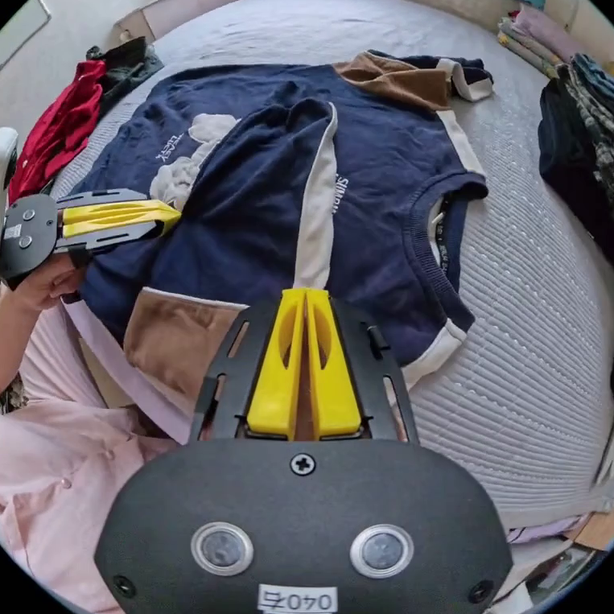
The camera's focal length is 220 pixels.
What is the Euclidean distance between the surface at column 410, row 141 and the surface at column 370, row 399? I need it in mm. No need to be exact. 295mm
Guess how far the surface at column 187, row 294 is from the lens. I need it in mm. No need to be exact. 199mm
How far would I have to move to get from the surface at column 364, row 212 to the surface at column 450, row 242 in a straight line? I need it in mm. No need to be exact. 88mm
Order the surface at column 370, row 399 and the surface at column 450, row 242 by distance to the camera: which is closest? the surface at column 370, row 399
